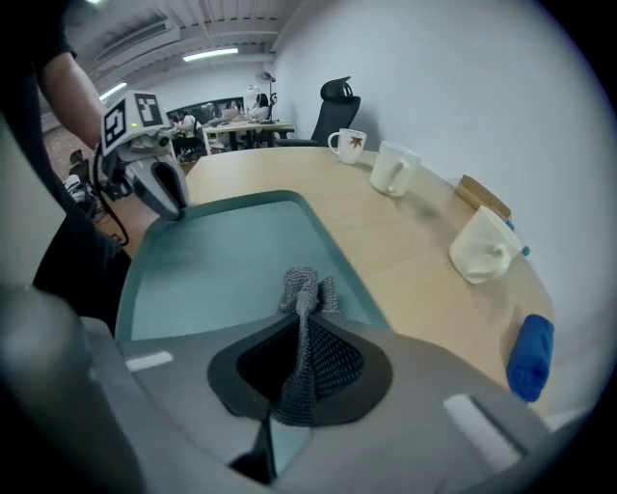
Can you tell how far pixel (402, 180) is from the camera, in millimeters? approx. 243mm
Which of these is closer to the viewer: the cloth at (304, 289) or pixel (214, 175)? the cloth at (304, 289)
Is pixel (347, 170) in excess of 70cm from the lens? no
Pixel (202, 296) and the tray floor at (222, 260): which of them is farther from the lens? the tray floor at (222, 260)
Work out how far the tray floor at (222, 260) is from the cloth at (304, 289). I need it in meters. approx. 0.099m
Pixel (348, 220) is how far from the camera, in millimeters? approx. 211mm
